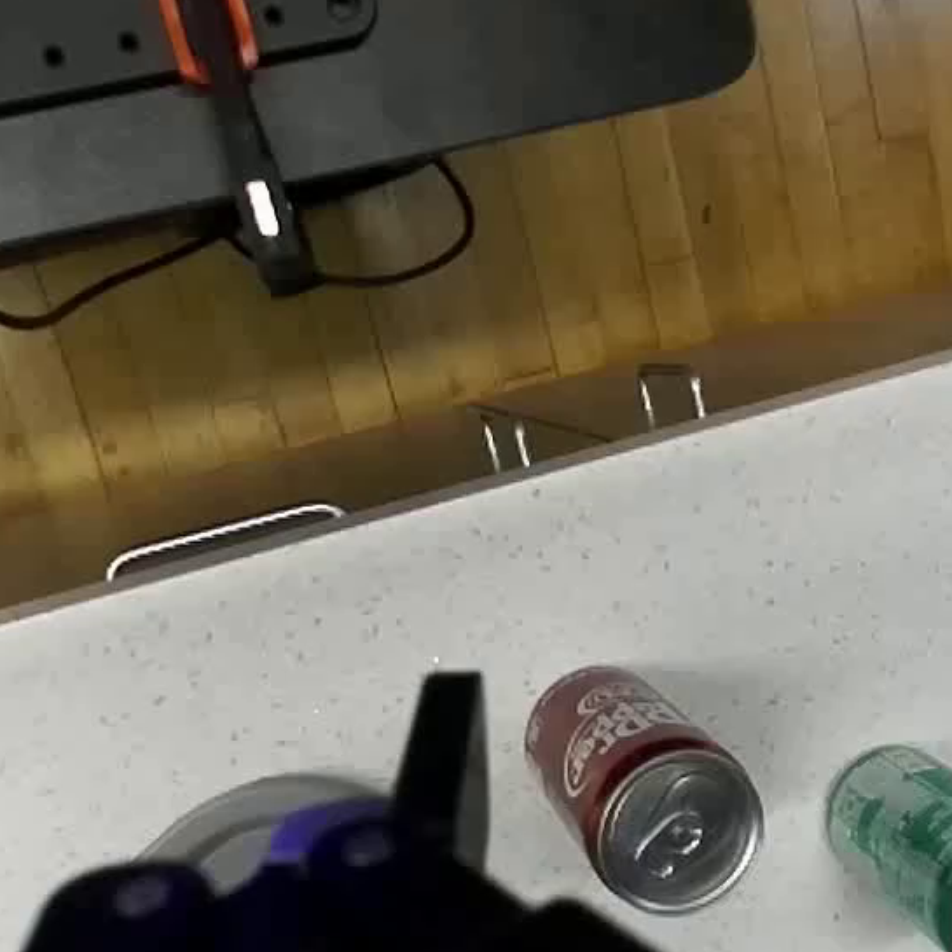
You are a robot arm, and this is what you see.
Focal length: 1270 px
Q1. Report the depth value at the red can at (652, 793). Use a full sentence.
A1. Seen from the camera, the red can at (652, 793) lies at a depth of 0.390 meters.

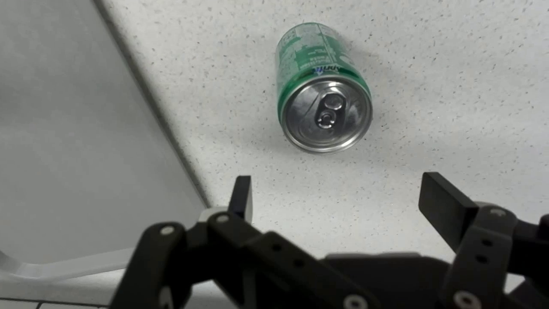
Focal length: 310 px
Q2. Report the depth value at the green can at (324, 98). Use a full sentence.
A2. Seen from the camera, the green can at (324, 98) lies at a depth of 0.176 meters.

